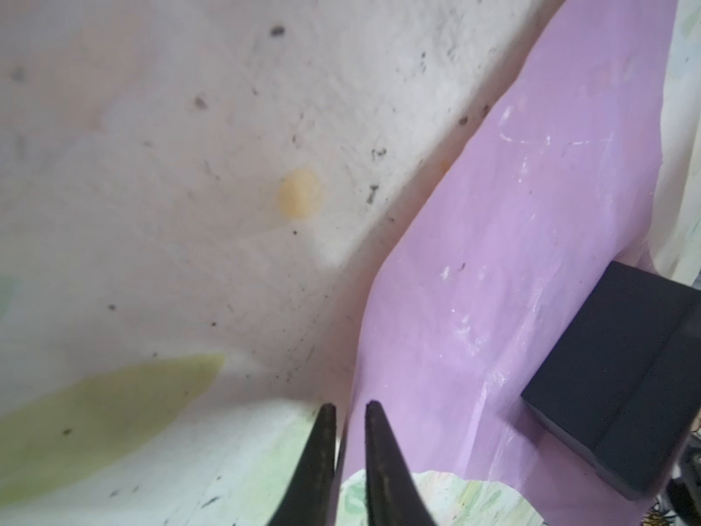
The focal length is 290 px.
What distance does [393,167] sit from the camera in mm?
88

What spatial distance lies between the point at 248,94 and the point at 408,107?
0.147 ft

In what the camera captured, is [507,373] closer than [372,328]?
No

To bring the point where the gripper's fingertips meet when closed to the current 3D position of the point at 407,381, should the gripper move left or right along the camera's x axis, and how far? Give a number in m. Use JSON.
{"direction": "right", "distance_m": 0.024}

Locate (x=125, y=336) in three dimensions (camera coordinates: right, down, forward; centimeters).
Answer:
(-5.0, 1.5, 6.6)

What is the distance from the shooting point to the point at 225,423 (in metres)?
0.090

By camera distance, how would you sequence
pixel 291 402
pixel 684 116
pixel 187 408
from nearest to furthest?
1. pixel 187 408
2. pixel 291 402
3. pixel 684 116

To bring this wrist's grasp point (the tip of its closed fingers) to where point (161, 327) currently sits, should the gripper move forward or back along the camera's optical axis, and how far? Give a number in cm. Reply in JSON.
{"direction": "back", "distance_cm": 2.6}

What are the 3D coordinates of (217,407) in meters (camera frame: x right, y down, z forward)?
(-0.038, 0.038, 0.086)

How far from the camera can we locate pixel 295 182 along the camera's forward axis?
0.243 feet

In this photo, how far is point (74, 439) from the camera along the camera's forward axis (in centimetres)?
6.8

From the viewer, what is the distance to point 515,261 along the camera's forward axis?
5.33 inches

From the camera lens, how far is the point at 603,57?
0.381 feet

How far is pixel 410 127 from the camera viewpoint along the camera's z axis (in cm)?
8.6

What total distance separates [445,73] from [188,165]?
74 mm

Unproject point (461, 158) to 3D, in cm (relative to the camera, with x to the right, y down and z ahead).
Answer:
(3.7, -3.3, 9.9)

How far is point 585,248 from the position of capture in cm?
18.9

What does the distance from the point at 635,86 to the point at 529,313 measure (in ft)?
0.394

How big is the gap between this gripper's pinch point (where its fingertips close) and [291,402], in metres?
0.021

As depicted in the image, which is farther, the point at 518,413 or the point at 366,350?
the point at 518,413

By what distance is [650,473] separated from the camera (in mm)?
172

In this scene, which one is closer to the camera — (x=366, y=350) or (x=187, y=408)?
(x=187, y=408)

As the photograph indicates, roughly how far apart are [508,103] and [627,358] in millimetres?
200

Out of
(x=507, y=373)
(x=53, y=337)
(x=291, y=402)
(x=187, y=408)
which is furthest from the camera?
(x=507, y=373)

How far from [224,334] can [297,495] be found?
0.039 m

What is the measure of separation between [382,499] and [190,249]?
6.4 cm

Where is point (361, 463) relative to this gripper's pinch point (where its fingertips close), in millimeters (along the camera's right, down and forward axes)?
(5, 34, 36)
